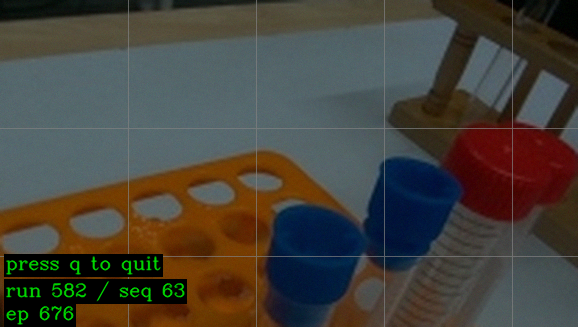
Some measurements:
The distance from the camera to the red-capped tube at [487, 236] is 13.3 centimetres.
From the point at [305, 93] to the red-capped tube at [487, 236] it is 28.3 centimetres.
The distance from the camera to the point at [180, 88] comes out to 37.8 centimetres.
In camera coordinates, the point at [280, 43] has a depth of 46.5 centimetres.
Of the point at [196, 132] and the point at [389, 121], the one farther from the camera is the point at [389, 121].
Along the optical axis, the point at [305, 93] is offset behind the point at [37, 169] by 12.4 centimetres.
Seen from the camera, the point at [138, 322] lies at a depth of 17.3 centimetres.
